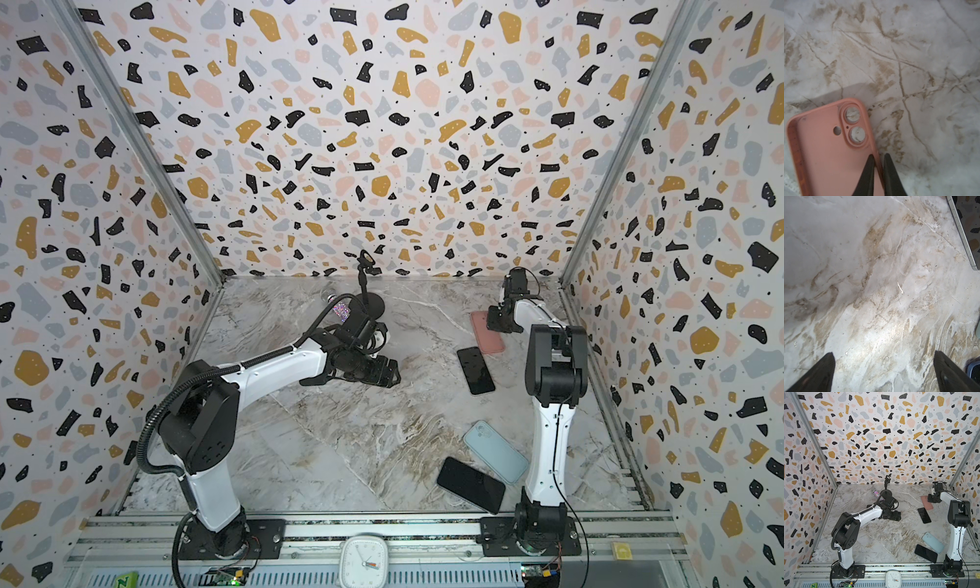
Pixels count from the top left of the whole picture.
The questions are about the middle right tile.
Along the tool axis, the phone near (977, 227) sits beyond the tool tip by 17 centimetres.
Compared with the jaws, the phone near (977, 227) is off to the right.
